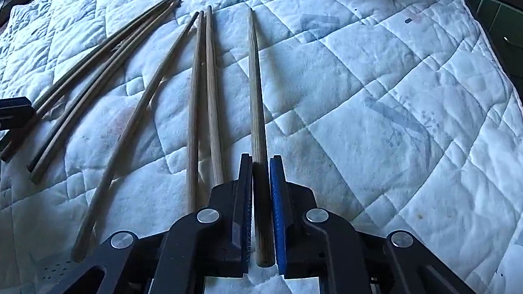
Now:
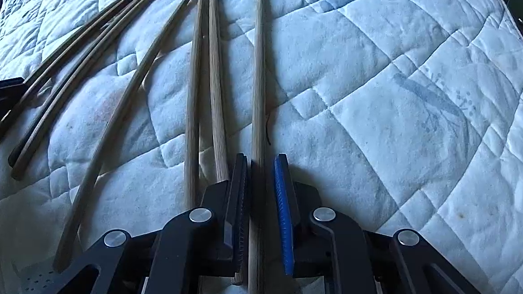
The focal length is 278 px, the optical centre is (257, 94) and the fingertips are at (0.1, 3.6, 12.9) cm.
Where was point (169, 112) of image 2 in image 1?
[172, 128]
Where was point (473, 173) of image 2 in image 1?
[433, 181]
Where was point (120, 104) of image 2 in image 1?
[131, 121]
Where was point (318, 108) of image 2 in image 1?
[297, 127]
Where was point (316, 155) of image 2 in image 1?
[294, 165]
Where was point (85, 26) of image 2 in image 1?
[95, 49]
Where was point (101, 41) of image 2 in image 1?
[111, 64]
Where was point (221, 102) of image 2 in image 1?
[217, 120]
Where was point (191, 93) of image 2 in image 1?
[191, 112]
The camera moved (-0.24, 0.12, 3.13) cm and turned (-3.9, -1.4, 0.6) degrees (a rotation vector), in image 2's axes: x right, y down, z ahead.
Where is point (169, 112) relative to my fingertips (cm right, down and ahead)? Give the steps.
Match in image 1: (172, 128)
Lens distortion: small
Without the rotation = (172, 128) rotated by (3.9, 1.4, -0.6) degrees = (180, 110)
Parallax in x = 180 - 169 = 11 px
Pixels from centre = 180 - 257 = -77 px
Depth = (focal length · move right - pixels from centre · move ahead) / parallax = (278 · (-0.24) - (-77) · 3.13) / 11 = (-66.72 - (-241.01)) / 11 = 174.29 / 11 = 15.8 cm
Right of the camera ≈ -5.2 cm
Down from the camera ≈ 1.1 cm
Offset = (right, down, depth) - fingertips = (-5.2, 1.1, 15.8) - (0.1, 3.6, 12.9) = (-5.3, -2.5, 2.9) cm
Between the fingers? no
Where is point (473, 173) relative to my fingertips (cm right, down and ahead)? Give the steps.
Match in image 1: (433, 181)
Lens distortion: too large to triangulate
Estimated depth ≈ 11.2 cm
Right of the camera ≈ 11.8 cm
Down from the camera ≈ 4.3 cm
Offset = (right, down, depth) - fingertips = (11.8, 4.3, 11.2) - (0.1, 3.6, 12.9) = (11.7, 0.7, -1.7) cm
Between the fingers? no
